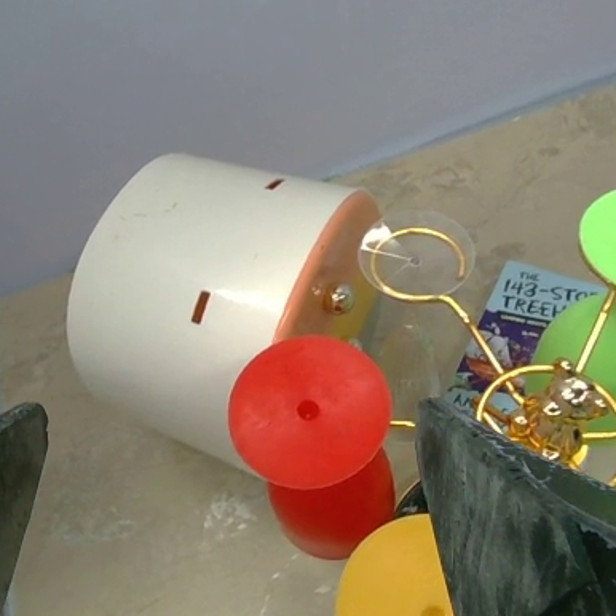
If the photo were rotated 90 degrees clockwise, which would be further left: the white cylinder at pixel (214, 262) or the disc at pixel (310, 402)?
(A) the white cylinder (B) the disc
B
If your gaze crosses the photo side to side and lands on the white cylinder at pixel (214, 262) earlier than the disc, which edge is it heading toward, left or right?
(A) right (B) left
A
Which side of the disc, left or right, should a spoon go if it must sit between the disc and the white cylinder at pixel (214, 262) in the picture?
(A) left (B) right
A
